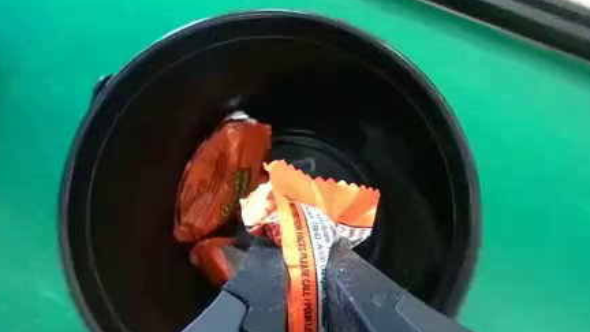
what depth is the black cup near [306, 92] at It's 8.3 inches away.
Is the camera more than 6 inches away from the orange-wrapped candy near [306, 234]? No.
Which lies at a shorter distance from the camera: pixel [271, 51] or pixel [527, 219]? Looks like pixel [271, 51].
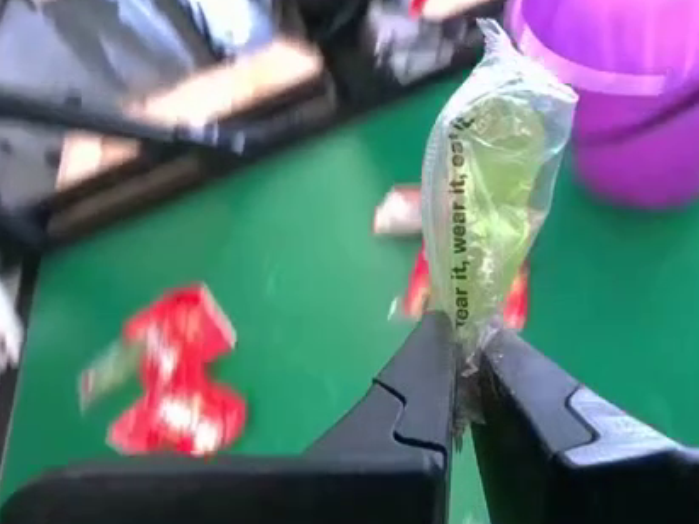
what depth is pixel [488, 364] at It's 3.3 inches away.
Is the camera more than 2.1 inches away from pixel [504, 257]? Yes.
Which lies at a shorter distance from the camera: pixel [259, 235] or pixel [618, 232]? Looks like pixel [618, 232].
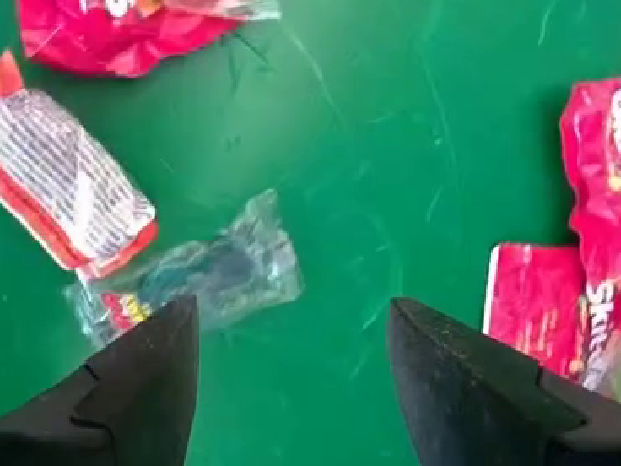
what depth is the orange-red wrapper near [41, 169] at It's 6.0 inches away.
Is the camera more than 9 inches away from pixel [108, 26]? No.
Which lies at a shorter distance from the camera: pixel [510, 265] or pixel [137, 19]? Looks like pixel [137, 19].
